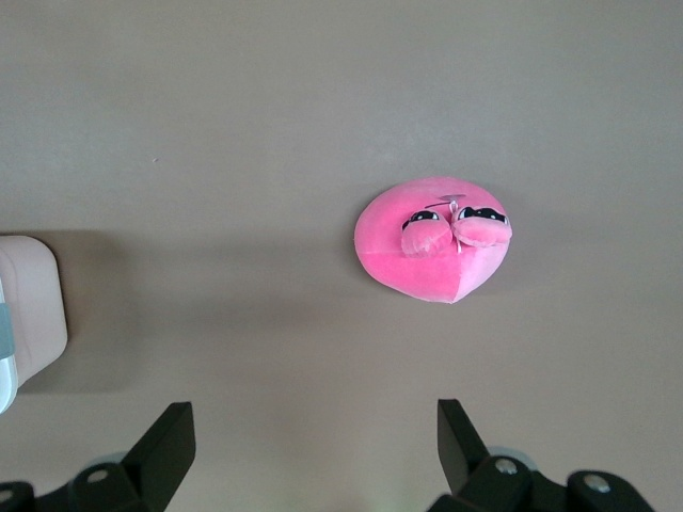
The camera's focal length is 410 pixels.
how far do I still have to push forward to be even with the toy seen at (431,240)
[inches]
approximately 9.2 inches
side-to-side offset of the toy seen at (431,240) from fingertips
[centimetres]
9.6 centimetres to the right
